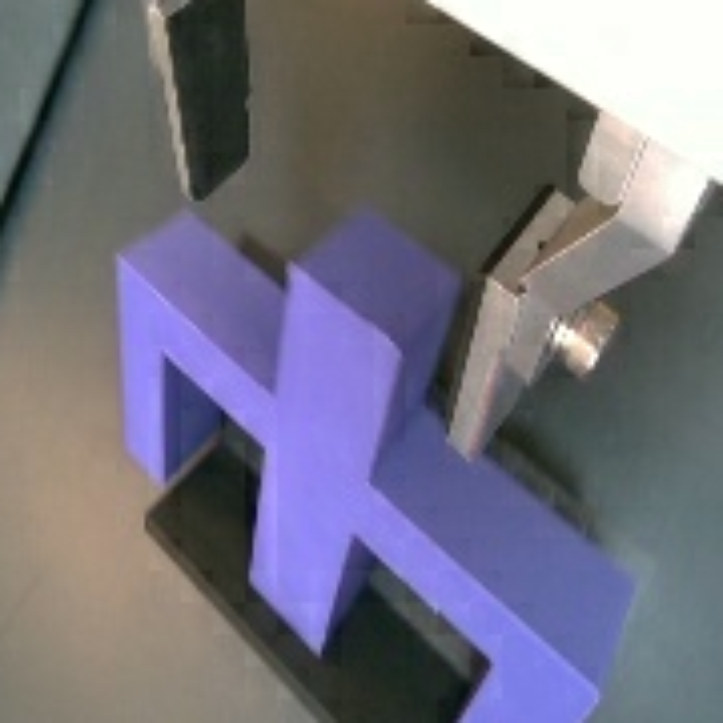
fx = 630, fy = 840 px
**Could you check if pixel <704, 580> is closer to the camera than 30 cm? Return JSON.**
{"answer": true}

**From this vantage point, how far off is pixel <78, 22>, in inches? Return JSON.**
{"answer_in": 11.4}

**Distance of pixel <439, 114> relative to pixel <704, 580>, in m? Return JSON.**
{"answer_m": 0.146}

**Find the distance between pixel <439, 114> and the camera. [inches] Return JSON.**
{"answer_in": 9.3}

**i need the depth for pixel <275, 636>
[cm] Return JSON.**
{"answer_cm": 20.2}

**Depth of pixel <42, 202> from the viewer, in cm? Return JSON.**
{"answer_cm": 28.8}

